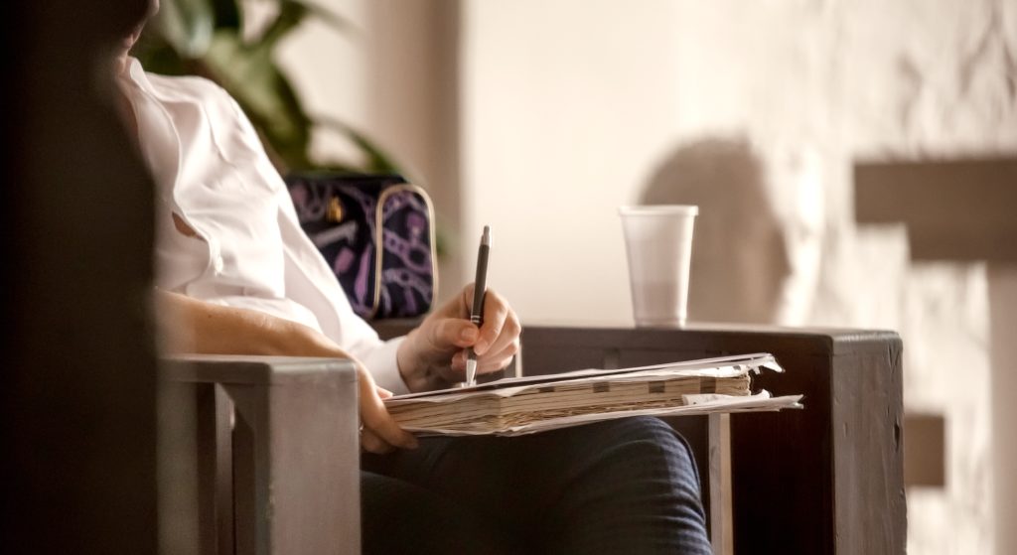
the depth at the black pen at (478, 301)? Roughly is fine.
=> 5 feet
Using depth, how far is the black pen at (478, 301) from the purple patterned bag at (371, 239)? Roughly is fine.
=> 1 foot
